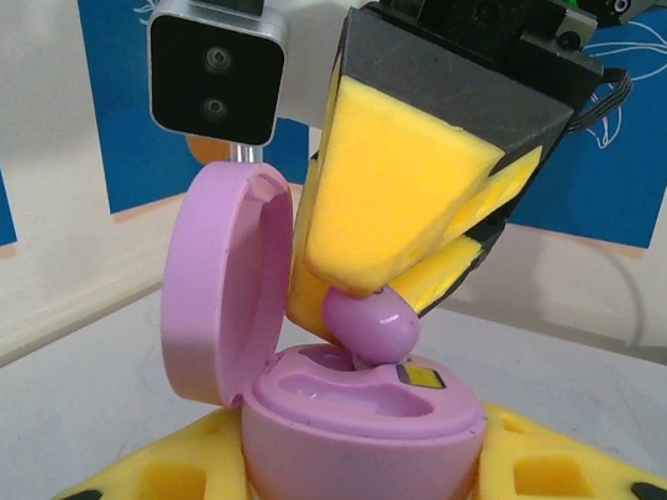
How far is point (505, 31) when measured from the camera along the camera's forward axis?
0.126 metres

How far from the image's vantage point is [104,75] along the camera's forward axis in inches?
24.91

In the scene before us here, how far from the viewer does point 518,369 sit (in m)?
0.574

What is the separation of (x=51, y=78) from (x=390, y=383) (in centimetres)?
63.9

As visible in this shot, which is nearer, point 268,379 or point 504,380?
point 268,379

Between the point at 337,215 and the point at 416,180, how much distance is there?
0.053 feet

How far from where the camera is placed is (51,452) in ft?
1.471

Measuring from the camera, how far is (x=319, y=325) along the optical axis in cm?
10.4

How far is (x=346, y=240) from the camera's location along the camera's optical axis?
9.1cm

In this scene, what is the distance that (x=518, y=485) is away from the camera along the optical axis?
6.6 cm

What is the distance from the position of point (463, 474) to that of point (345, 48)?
0.280ft

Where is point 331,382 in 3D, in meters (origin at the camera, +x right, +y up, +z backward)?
(0.000, -0.022, -0.079)

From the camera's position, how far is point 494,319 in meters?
0.756

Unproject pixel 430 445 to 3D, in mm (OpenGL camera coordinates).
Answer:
(13, -25, -62)

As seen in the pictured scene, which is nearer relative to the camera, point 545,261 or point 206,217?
point 206,217

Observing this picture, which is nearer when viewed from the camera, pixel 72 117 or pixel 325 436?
pixel 325 436

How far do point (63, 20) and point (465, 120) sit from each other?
63.5 centimetres

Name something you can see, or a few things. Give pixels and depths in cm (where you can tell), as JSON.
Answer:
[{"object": "lid", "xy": [222, 287]}, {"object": "pink charging case", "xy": [357, 435], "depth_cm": 6.2}, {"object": "pink earbud", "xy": [372, 326], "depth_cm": 9.1}]
